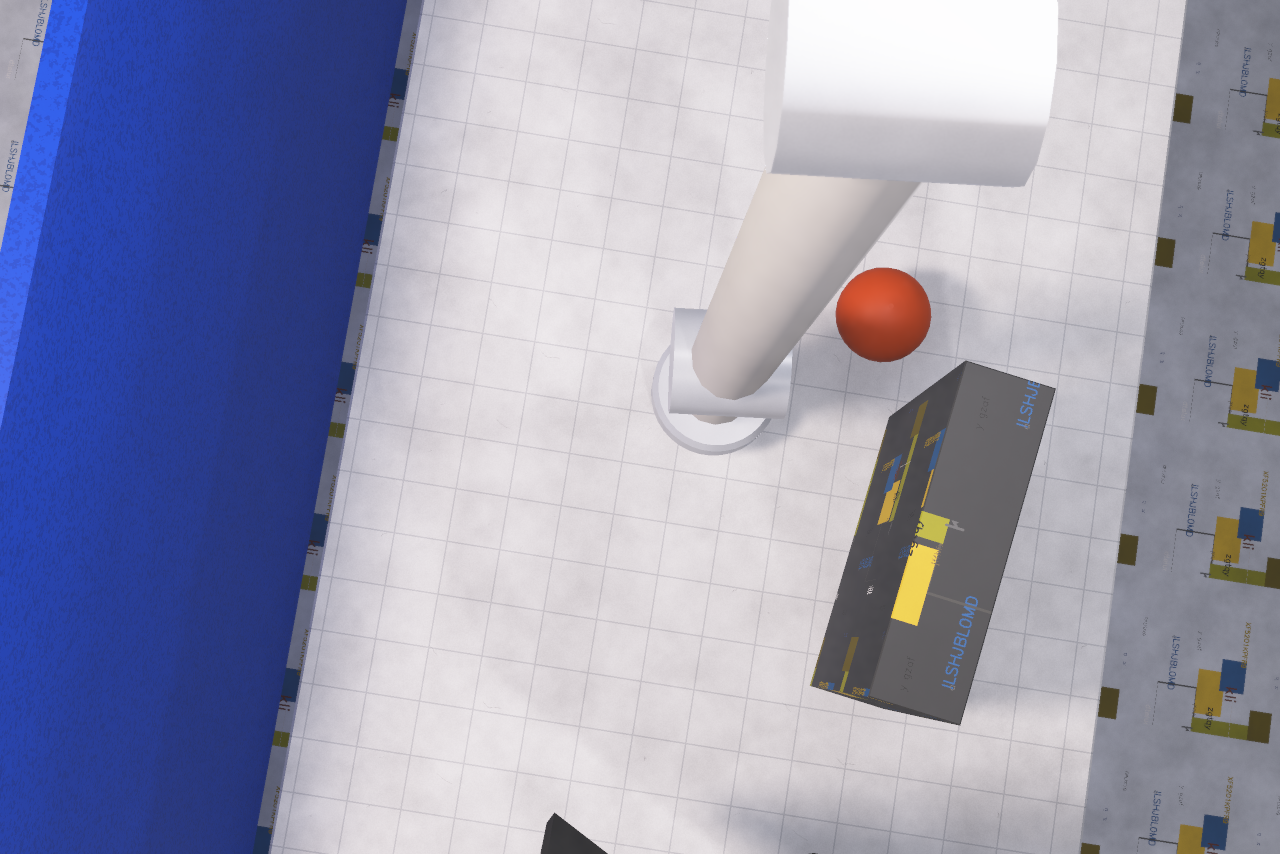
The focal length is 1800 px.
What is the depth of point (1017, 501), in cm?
102.4
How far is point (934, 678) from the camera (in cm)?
101.1
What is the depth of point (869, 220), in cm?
61.3
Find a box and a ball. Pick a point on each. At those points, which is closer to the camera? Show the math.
Box: at (934, 544), depth ≈ 102.0 cm
Ball: at (883, 314), depth ≈ 123.5 cm
Comparison: 102.0 < 123.5
Closer to the camera: box
